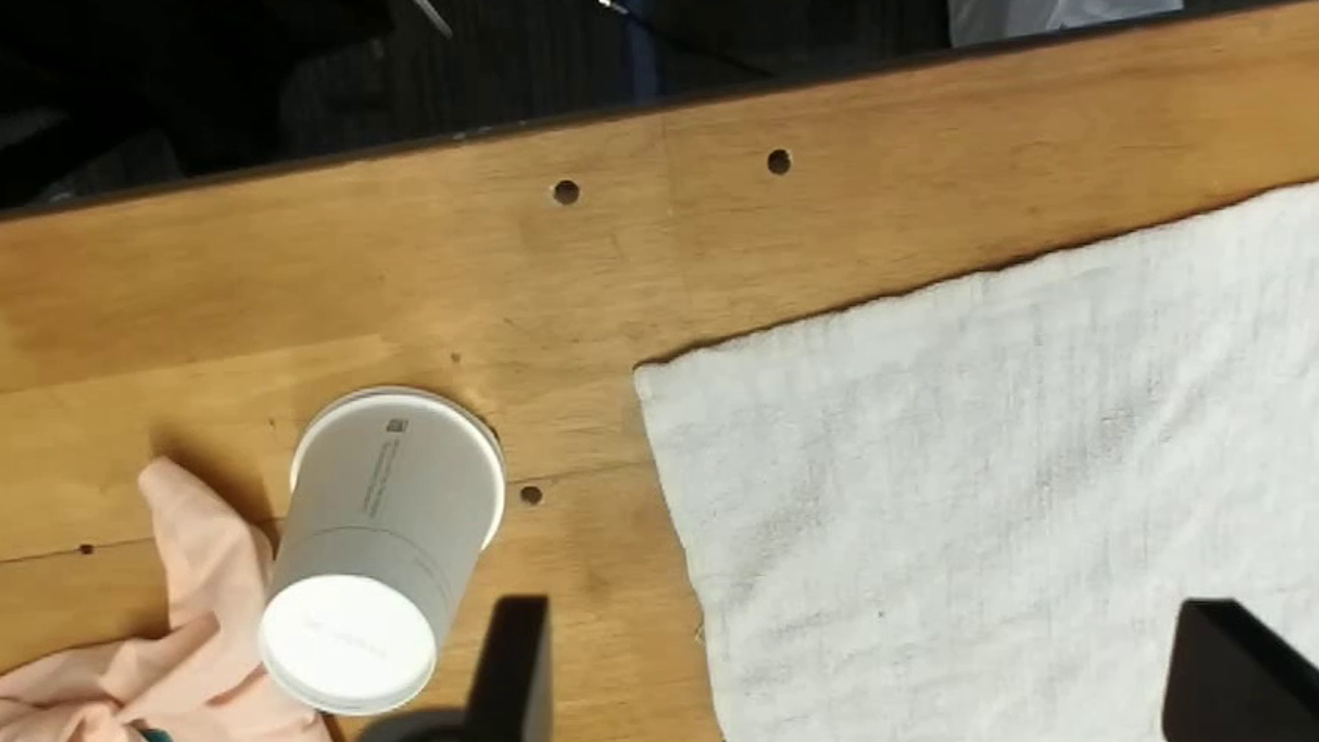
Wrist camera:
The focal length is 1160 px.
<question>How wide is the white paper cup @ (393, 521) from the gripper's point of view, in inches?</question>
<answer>About 2.7 in.</answer>
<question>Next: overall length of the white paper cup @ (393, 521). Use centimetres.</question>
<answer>My estimate is 13.2 cm.</answer>
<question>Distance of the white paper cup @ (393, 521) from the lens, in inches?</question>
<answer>Close to 16.1 in.</answer>
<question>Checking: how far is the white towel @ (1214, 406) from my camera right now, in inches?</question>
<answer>About 19.0 in.</answer>
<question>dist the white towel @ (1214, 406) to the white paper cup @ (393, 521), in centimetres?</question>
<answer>About 33.7 cm apart.</answer>
